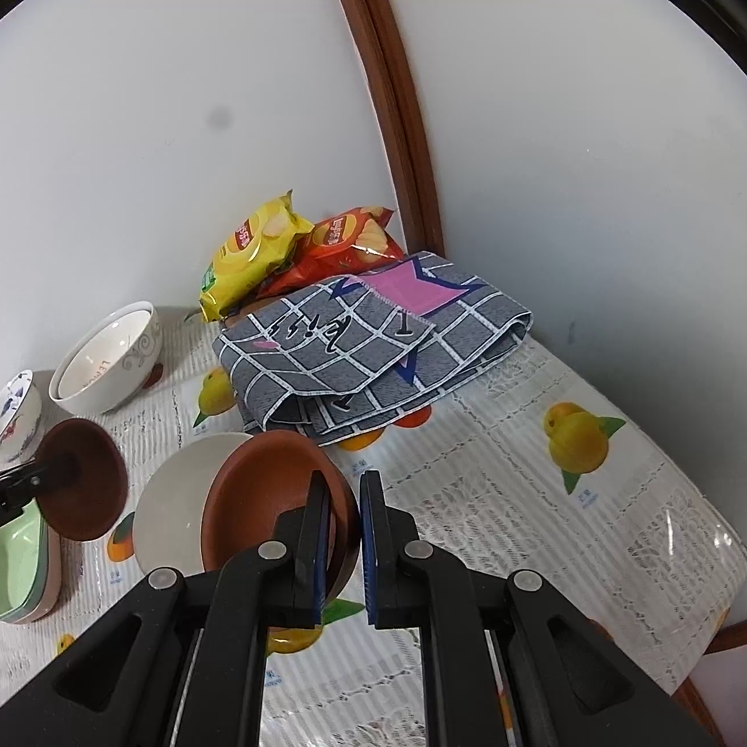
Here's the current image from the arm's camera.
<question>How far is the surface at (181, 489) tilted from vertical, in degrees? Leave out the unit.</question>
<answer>28</answer>
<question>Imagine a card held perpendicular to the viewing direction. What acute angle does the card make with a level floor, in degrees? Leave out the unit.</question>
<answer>46</answer>
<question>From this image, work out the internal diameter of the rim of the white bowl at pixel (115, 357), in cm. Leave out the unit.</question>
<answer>19.1</answer>
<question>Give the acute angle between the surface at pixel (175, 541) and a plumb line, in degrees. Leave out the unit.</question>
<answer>28</answer>
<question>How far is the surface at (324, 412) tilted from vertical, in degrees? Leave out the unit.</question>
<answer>83</answer>
